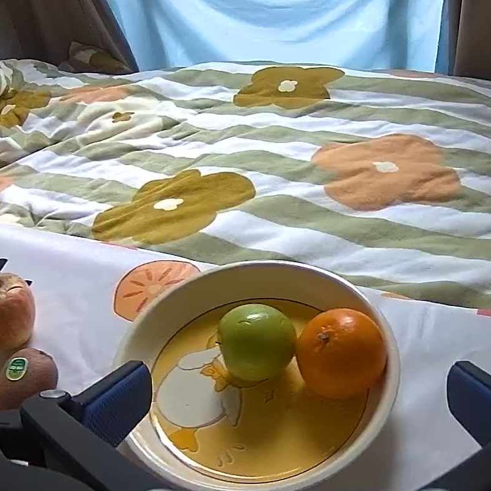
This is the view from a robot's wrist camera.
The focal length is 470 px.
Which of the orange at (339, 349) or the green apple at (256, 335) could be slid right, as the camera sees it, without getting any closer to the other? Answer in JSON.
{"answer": "the orange"}
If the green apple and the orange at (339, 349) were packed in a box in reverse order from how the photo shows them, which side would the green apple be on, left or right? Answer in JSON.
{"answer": "right"}
